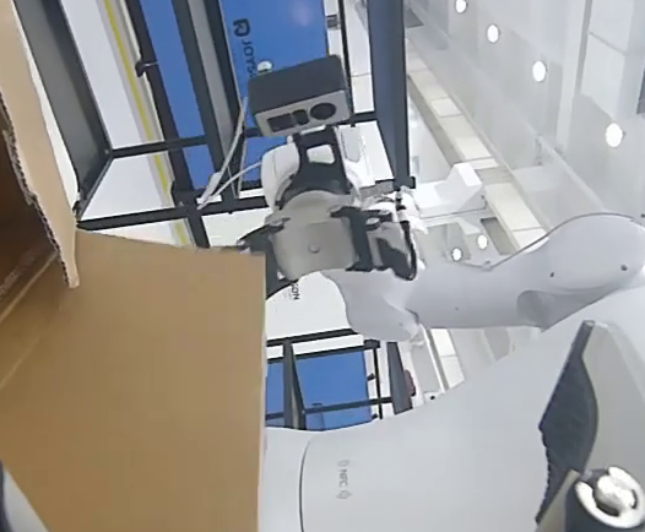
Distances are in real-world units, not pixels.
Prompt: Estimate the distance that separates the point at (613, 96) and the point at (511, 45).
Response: About 4.4 feet apart.

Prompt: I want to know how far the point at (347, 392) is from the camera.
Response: Somewhere near 10.5 feet.

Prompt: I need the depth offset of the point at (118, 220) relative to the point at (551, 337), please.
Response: 2.1 feet, approximately.

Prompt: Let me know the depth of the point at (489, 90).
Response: Depth: 19.5 feet.

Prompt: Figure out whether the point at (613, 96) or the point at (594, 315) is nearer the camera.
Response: Going with the point at (594, 315).

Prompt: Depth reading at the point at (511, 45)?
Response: It's 18.6 feet away.

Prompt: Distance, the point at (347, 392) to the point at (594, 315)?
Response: About 9.1 feet.

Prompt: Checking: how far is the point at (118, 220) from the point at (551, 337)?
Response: I'd say 2.9 feet.

